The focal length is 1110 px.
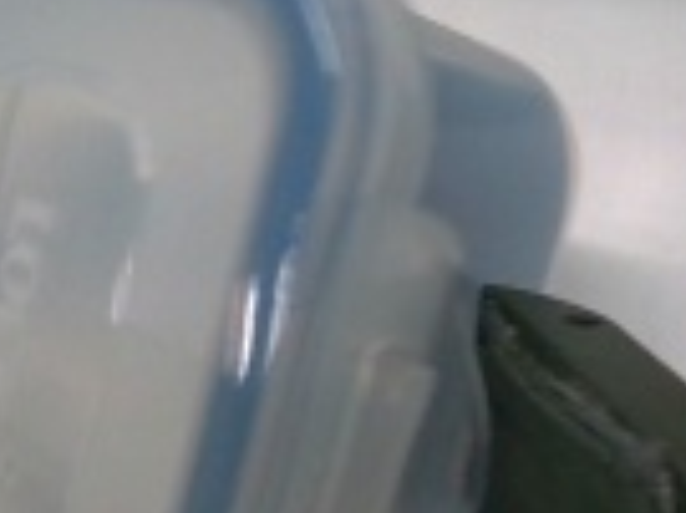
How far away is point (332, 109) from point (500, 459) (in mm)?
33

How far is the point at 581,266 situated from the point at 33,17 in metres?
0.076

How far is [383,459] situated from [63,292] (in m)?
0.031

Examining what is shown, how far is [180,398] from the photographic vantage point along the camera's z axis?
84 mm

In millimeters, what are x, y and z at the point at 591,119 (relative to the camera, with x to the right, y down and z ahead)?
(31, -18, 154)

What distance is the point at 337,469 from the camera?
0.088 metres

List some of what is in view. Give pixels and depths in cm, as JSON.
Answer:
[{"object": "container", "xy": [73, 134], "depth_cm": 9.6}]

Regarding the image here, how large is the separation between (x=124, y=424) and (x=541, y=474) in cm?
3.3

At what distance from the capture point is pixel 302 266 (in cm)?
8.0

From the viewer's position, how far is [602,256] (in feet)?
0.474

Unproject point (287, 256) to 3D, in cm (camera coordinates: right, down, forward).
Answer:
(-0.4, 0.0, 8.0)

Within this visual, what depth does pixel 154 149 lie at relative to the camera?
88 millimetres

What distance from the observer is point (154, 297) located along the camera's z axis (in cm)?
8.7

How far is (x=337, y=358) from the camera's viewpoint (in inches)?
3.32

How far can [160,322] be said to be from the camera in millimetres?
86
